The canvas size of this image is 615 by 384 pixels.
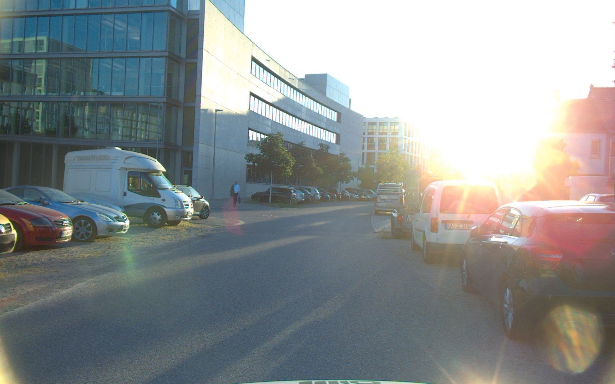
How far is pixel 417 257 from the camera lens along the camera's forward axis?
12.7 meters

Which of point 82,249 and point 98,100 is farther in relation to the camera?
point 98,100

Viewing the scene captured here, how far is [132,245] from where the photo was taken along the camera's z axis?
44.7 feet

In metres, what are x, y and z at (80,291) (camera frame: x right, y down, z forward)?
(-3.47, 1.45, 7.72)

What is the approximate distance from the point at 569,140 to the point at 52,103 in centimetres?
4016

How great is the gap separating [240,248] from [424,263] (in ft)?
16.5

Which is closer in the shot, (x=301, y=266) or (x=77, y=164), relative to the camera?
(x=301, y=266)

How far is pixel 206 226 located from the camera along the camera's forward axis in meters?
21.5

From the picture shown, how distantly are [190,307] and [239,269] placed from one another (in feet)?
11.0

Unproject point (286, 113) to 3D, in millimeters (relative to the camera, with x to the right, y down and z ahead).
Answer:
(-3234, -9070, 65170)

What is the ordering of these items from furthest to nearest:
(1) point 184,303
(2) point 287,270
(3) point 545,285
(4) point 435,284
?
(2) point 287,270
(4) point 435,284
(1) point 184,303
(3) point 545,285

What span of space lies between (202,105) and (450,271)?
32555mm

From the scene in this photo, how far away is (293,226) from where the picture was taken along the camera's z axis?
74.9 feet

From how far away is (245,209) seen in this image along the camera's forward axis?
3555cm

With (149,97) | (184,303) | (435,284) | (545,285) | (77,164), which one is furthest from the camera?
(149,97)

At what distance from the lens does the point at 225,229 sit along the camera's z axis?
66.2ft

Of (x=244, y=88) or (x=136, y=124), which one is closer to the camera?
(x=136, y=124)

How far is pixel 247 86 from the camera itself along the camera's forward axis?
50787mm

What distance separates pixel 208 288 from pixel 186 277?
3.85 feet

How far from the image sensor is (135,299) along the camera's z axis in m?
7.30

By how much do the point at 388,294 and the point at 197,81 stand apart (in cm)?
3480

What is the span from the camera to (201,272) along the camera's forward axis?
31.8ft

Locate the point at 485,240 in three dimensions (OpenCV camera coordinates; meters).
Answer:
(2.53, 0.72, 7.56)
